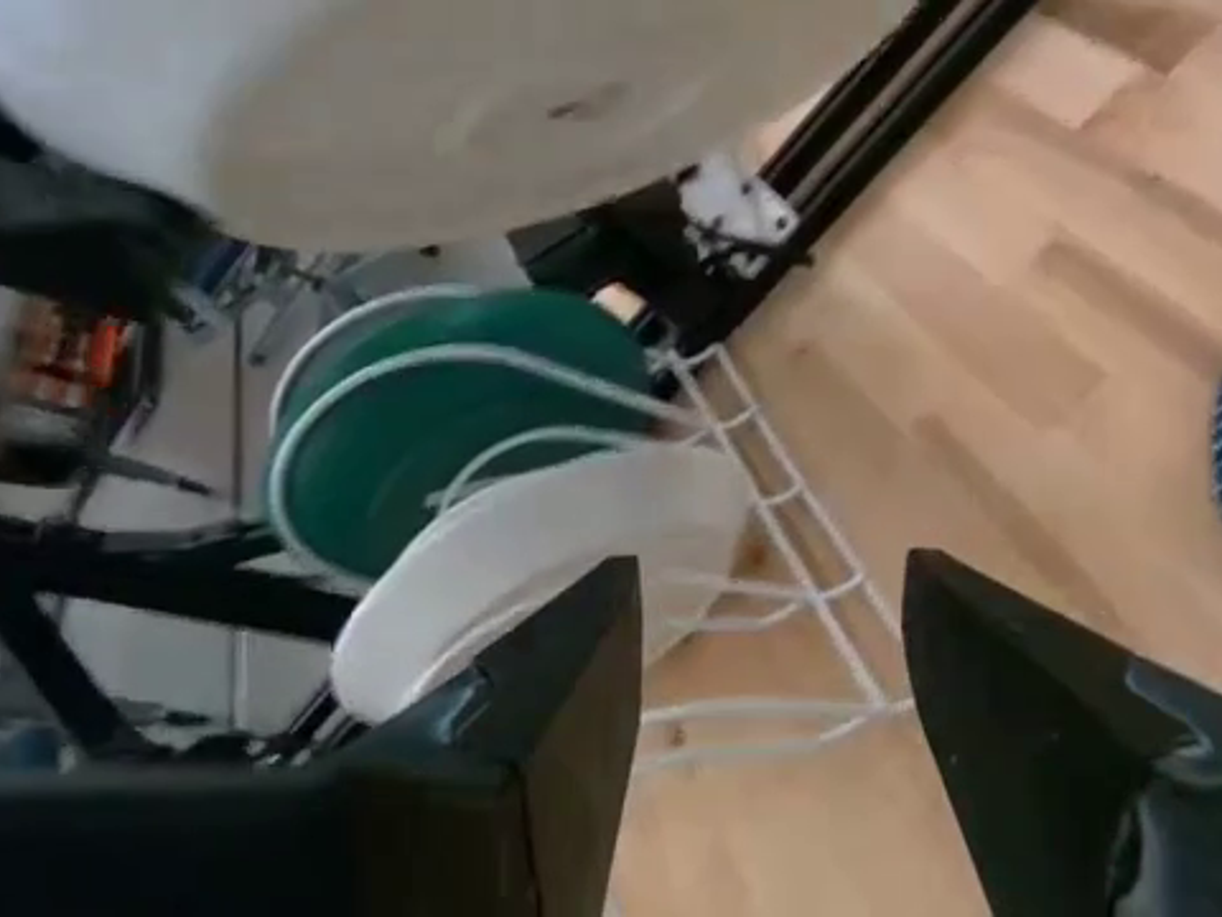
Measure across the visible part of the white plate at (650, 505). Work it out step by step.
True span: about 18.8 cm
Edge pixels: (349, 620), (743, 528)
Span in pixels = sqrt((743 - 349)^2 + (620 - 528)^2) = 405 px
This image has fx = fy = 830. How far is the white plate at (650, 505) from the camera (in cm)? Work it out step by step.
Distance from the camera = focal length * true span / span in pixels = 830 * 18.8 / 405 = 38.5 cm
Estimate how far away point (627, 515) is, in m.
0.365
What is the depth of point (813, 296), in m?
0.540
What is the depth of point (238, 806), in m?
0.034
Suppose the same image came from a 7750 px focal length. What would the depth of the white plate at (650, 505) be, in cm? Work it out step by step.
Distance from the camera = focal length * true span / span in pixels = 7750 * 18.8 / 405 = 359.8 cm
